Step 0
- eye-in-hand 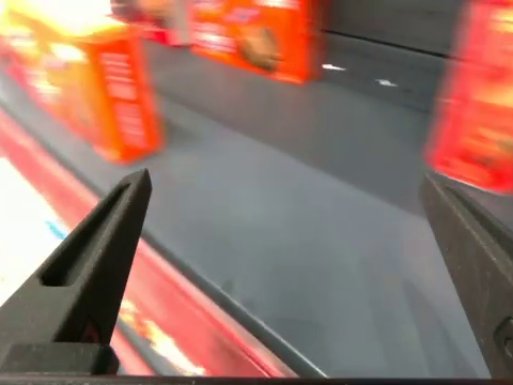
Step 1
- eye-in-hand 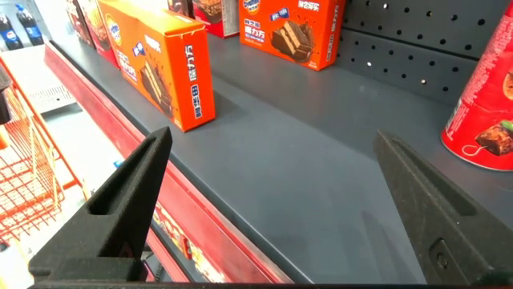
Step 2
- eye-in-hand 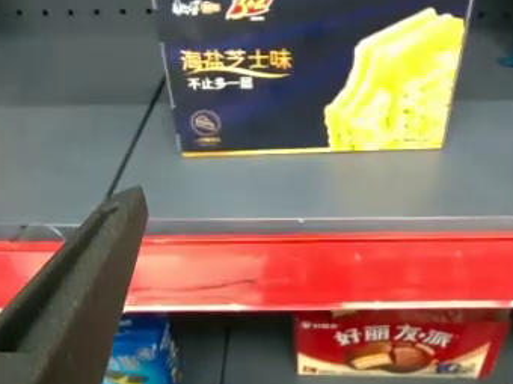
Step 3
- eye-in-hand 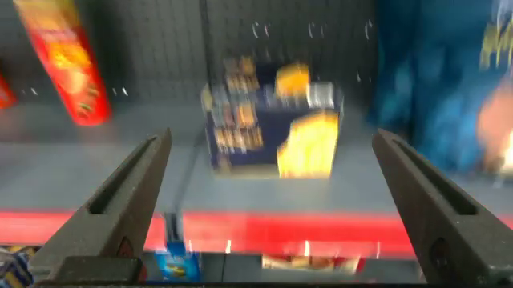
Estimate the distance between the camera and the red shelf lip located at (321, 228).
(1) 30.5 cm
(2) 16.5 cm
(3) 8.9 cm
1
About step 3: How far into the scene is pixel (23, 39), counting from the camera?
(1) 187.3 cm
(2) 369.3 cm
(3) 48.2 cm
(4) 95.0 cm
3
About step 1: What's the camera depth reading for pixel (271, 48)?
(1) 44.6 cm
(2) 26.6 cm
1
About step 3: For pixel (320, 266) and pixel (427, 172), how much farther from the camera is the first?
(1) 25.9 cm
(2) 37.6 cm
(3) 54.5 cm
3
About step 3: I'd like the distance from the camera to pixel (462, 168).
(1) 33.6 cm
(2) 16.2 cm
1
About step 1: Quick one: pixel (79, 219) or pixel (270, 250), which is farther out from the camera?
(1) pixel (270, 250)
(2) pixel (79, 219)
1
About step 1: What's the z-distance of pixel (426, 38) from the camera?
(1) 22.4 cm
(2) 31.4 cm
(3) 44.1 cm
2
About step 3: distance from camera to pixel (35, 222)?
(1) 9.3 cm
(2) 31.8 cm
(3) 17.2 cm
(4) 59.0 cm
2
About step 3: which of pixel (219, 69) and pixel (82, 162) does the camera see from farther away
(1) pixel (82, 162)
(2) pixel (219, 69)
2
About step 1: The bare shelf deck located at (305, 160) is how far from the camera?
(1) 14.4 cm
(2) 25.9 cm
2
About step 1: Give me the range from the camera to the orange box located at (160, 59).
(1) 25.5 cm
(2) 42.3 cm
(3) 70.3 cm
1
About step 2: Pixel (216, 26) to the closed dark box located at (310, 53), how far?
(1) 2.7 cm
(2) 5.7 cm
2
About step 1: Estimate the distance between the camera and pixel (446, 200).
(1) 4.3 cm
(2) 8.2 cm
2
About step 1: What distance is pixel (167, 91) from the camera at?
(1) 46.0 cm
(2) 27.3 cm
2
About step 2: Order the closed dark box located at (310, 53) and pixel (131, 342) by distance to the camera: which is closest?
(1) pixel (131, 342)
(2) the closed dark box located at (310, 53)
2
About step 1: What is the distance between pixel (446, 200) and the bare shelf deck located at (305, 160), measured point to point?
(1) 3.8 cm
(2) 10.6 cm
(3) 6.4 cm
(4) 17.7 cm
4
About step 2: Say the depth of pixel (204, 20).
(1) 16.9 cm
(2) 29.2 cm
2
